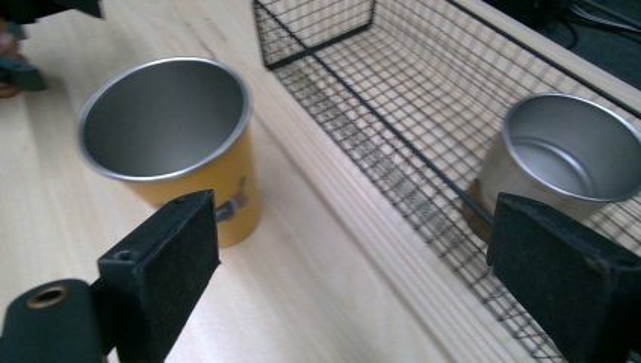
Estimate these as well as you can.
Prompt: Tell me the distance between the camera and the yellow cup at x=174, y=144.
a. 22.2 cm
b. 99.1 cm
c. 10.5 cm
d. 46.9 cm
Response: a

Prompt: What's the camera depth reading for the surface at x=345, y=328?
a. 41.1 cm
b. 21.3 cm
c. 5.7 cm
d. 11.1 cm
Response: b

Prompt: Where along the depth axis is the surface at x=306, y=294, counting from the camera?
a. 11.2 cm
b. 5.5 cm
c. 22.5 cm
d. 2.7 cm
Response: c

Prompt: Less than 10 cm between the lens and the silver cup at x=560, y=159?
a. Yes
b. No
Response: b

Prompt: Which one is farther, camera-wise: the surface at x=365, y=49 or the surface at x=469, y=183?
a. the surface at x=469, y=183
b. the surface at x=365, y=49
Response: b

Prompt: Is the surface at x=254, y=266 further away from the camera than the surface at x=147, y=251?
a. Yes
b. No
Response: a

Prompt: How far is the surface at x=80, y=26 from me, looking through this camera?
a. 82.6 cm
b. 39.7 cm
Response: b

